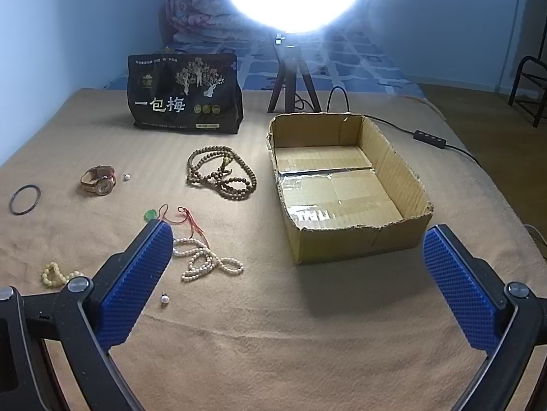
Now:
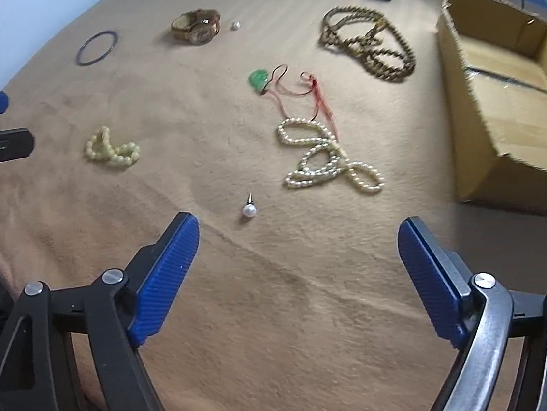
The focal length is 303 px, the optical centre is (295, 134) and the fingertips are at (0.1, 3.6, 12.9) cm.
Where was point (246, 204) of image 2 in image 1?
[162, 296]
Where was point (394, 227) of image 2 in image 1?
[255, 290]
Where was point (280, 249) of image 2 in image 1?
[189, 317]
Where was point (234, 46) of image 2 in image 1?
[128, 194]
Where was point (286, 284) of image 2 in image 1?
[199, 337]
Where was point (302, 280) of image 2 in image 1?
[207, 332]
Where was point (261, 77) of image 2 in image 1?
[152, 215]
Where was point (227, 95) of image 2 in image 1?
[132, 232]
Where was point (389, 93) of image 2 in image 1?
[239, 209]
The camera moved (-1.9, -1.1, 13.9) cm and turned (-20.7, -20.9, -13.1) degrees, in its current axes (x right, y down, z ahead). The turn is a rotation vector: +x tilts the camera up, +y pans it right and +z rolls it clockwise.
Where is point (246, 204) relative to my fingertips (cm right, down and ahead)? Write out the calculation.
Same point in image 1: (162, 296)
Lens distortion: too large to triangulate
Depth ~ 20.9 cm
Right of the camera ~ -3.5 cm
Down from the camera ~ 5.0 cm
From the fingertips = (right, down, depth) - fingertips = (-3.5, 5.0, 20.9) - (0.1, 3.6, 12.9) = (-3.6, 1.4, 8.0) cm
Between the fingers? no
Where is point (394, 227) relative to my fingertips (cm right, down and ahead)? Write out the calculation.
Same point in image 1: (255, 290)
Lens distortion: too large to triangulate
Depth ~ 19.5 cm
Right of the camera ~ 6.8 cm
Down from the camera ~ 6.4 cm
From the fingertips = (right, down, depth) - fingertips = (6.8, 6.4, 19.5) - (0.1, 3.6, 12.9) = (6.7, 2.8, 6.6) cm
Between the fingers? no
